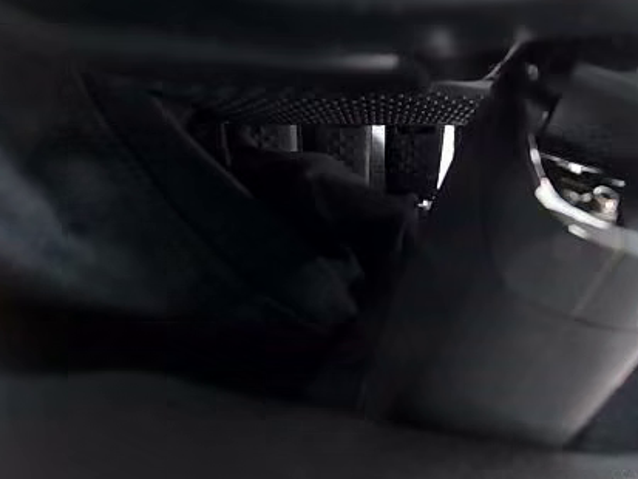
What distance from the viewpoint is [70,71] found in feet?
0.321

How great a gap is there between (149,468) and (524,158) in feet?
0.246

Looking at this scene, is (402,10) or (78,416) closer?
(402,10)

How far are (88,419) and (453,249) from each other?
69 millimetres

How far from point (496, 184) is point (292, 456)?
5.5 centimetres

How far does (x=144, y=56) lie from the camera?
0.206ft

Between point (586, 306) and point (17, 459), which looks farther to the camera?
point (17, 459)

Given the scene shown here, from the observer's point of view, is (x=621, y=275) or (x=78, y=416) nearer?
(x=621, y=275)

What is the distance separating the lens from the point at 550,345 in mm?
65

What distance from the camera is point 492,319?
0.067 m

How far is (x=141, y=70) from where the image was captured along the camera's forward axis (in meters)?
0.067

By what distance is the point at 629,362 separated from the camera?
0.066 m

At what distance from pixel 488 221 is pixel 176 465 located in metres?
0.063

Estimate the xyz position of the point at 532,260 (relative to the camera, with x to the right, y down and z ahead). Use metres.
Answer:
(0.028, 0.003, 0.060)

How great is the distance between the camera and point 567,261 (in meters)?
0.058

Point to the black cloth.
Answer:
(104, 292)

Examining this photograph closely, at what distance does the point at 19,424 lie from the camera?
88 mm

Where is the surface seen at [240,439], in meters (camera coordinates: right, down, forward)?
(-0.013, 0.034, 0.084)
